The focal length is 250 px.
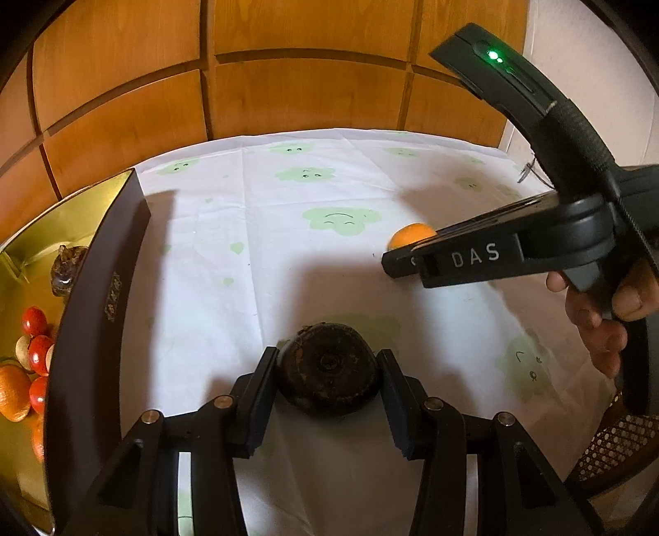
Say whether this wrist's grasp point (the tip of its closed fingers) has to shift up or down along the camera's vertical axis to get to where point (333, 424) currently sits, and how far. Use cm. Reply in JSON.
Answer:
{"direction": "down", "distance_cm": 3.1}

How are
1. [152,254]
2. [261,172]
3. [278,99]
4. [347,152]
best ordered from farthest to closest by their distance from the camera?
[278,99] → [347,152] → [261,172] → [152,254]

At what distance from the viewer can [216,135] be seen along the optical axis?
0.370 meters

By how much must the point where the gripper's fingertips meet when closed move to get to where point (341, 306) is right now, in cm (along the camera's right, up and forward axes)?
(0.9, 2.2, 2.3)

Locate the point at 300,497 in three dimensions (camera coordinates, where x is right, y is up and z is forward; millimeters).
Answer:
(-12, -93, 82)

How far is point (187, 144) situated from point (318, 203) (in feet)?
1.083

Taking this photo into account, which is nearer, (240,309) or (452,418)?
(452,418)

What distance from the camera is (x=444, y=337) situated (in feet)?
0.468

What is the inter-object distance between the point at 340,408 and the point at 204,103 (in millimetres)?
475

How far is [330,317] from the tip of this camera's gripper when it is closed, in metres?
0.024

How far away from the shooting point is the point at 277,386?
0.102 metres

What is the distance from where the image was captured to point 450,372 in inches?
5.01

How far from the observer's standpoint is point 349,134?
381mm

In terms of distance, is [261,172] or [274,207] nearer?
[274,207]

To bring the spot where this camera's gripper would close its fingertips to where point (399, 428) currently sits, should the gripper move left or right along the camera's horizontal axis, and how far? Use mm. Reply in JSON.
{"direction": "right", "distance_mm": 24}

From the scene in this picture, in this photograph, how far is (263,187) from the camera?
24.4 centimetres

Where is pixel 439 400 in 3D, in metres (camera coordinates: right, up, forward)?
(0.038, -0.039, 0.073)

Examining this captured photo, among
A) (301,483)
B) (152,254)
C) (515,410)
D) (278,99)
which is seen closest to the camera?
(301,483)

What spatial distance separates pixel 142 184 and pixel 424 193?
361 millimetres

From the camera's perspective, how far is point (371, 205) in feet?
0.766

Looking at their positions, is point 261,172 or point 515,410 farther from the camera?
point 261,172

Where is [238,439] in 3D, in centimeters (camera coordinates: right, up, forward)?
(-2.6, -4.5, 6.1)

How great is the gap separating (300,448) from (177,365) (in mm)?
79

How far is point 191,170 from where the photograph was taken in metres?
0.274

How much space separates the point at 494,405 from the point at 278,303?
146 mm

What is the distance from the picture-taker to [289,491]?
83mm

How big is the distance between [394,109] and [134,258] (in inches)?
20.56
